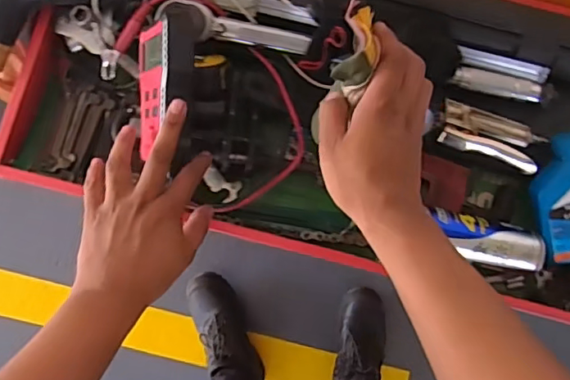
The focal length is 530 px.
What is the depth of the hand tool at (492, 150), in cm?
56.2
